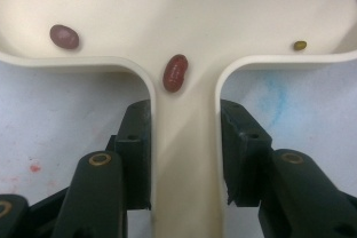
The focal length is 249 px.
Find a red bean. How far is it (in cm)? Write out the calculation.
Position in the image: (177, 71)
Edges: (169, 91), (180, 54)
Apparent size = √((180 - 169)² + (91 - 54)²) = 39 px
Actual size ≈ 1.5 cm
Distance = focal length × actual size / apparent size = 249 × 1.5 / 39 = 9.6 cm
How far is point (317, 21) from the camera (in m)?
0.10
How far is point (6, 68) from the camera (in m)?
0.11
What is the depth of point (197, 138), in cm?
10.1
